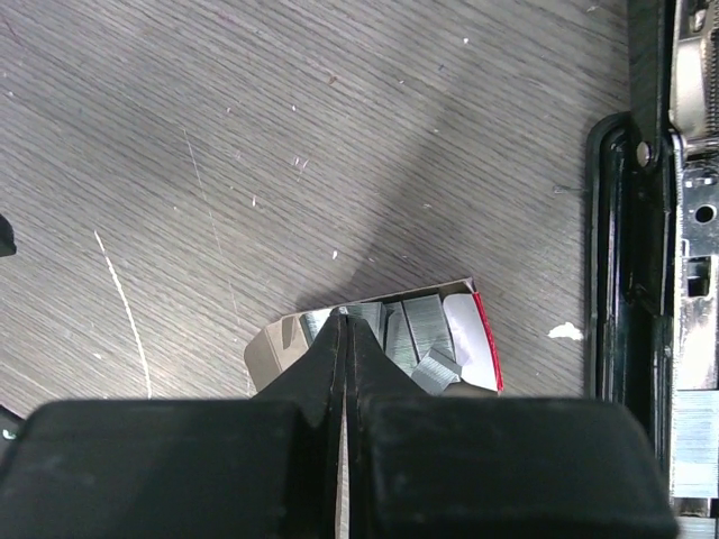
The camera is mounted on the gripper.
**What's the camera depth reading for the point at (344, 65) (centimeters)?**
approx. 13.5 centimetres

**the camera and the point at (712, 329) less than 26 centimetres apart? Write 1 for yes and 0 for no.**
1

**Tell me which of the point at (689, 517) and the point at (115, 253) sits nearer to the lens.**
the point at (689, 517)

**In this picture, how far from the camera is the point at (138, 89) (centimeters)?**
approx. 15.4 centimetres

